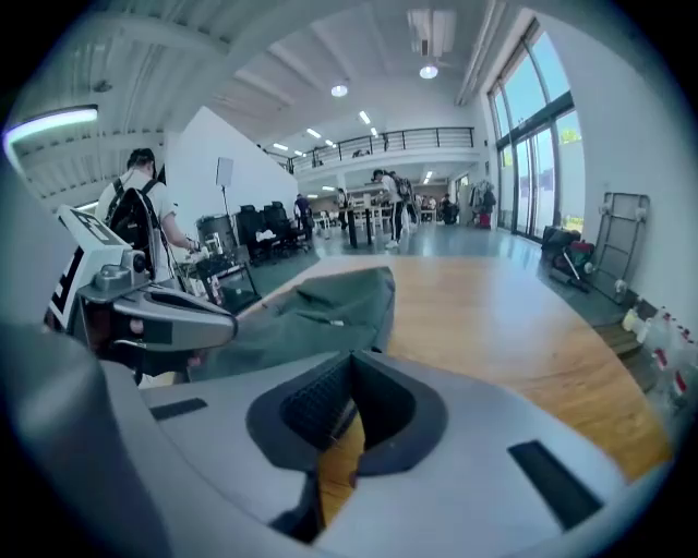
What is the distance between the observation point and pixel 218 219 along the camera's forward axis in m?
2.273

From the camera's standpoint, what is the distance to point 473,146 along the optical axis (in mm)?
4136

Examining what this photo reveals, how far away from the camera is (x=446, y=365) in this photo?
0.232 meters

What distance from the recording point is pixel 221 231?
2.357 meters

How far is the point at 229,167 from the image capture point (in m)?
1.890

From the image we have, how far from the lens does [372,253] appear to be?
2.821 m
